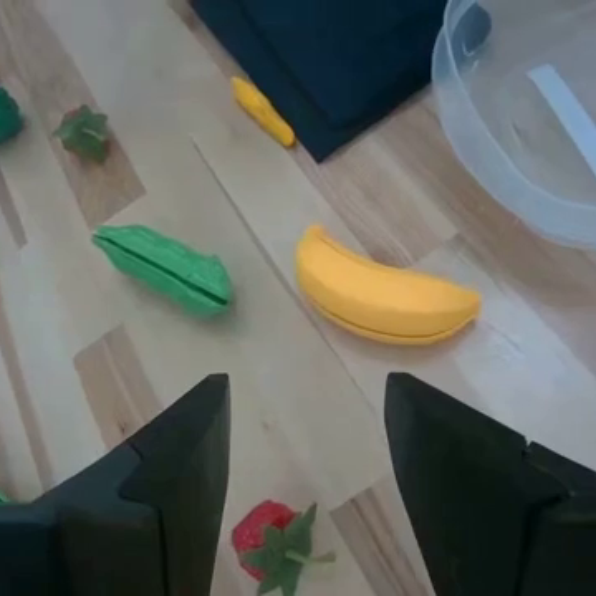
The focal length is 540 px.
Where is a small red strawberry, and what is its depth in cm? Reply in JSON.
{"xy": [273, 530], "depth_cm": 23.0}
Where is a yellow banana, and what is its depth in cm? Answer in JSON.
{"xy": [394, 305], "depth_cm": 24.4}
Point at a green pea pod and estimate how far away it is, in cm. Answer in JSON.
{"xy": [181, 272], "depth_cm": 29.1}
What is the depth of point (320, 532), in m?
0.249
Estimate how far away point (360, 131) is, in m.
0.318
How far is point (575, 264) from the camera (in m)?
0.255
